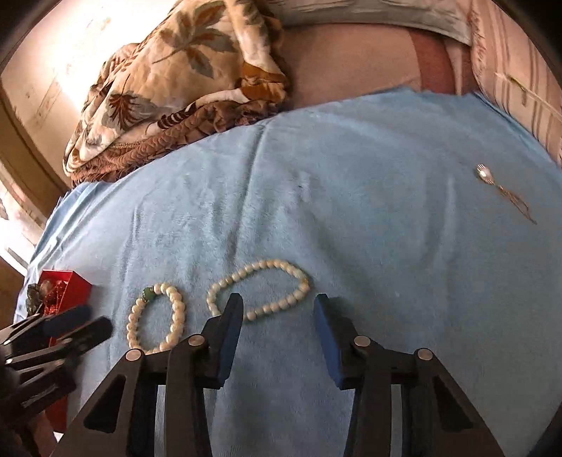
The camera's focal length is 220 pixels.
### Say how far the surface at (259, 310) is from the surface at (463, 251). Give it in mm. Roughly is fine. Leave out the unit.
146

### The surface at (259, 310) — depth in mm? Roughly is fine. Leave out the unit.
131

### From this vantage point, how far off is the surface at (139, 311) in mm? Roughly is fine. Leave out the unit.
155

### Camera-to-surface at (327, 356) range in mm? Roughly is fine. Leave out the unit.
82

